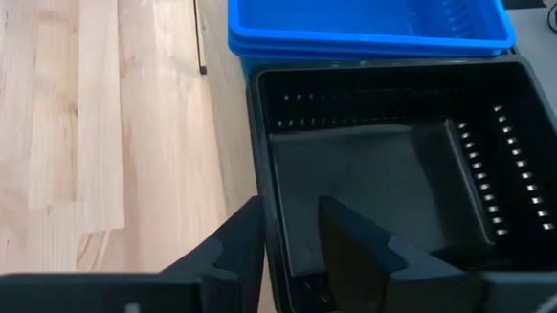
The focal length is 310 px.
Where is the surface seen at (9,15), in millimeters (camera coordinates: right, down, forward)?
(-336, -176, 368)

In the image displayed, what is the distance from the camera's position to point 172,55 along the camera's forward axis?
1.265ft

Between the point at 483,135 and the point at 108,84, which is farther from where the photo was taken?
the point at 108,84

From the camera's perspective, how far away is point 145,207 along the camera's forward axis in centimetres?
32.0

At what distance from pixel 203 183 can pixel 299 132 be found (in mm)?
170

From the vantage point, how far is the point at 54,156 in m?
0.321

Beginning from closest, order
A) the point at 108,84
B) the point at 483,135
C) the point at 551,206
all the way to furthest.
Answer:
1. the point at 551,206
2. the point at 483,135
3. the point at 108,84

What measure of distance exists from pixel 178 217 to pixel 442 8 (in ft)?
0.964

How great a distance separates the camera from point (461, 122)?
0.215 meters

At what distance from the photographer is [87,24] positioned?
38.2 cm

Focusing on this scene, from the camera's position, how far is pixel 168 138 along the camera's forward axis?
0.349m

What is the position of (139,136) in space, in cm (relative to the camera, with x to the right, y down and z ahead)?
(-15.8, -2.3, 34.4)

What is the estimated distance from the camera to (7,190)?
30.2cm

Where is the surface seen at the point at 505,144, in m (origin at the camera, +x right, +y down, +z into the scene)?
(0.133, -0.007, 0.185)

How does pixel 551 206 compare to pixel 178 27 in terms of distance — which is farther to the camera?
pixel 178 27

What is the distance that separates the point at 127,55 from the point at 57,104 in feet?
0.327

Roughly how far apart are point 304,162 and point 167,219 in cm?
18.9

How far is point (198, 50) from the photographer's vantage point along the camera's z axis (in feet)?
1.298

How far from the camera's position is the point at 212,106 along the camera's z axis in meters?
0.367

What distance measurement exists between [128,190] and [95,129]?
3.27 inches

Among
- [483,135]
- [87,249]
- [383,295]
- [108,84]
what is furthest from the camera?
[108,84]

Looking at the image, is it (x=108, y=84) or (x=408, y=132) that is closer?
(x=408, y=132)

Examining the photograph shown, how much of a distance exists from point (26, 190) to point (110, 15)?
238 mm
